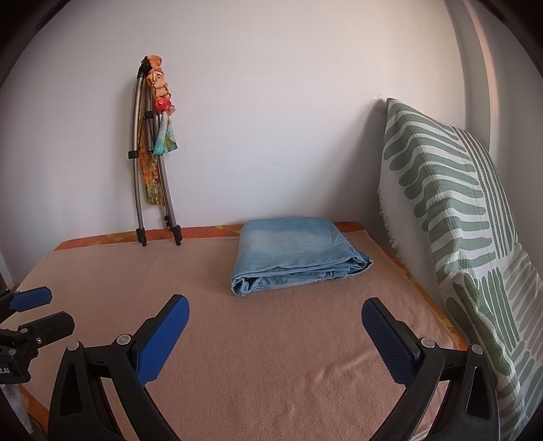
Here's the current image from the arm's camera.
Operator: dist point [309, 196] to the pants at [295, 252] (mm)? Return JSON.
Robot: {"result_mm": 265}
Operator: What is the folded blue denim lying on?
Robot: a brown cloth surface
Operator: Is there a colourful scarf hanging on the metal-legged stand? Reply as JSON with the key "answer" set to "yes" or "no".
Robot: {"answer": "yes"}
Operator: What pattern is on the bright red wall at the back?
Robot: The wall is plain white, not red.
Operator: Depth comparison between the blanket at [271, 355] and point [172, 181]: which is farther? Return JSON.
Robot: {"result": "point [172, 181]"}
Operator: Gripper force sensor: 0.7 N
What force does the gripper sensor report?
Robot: The gripper force sensor reports 0.7 N.
Operator: How far is the point at [451, 216] away from the blanket at [271, 355] (mm)? Return JSON.
Robot: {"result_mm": 452}
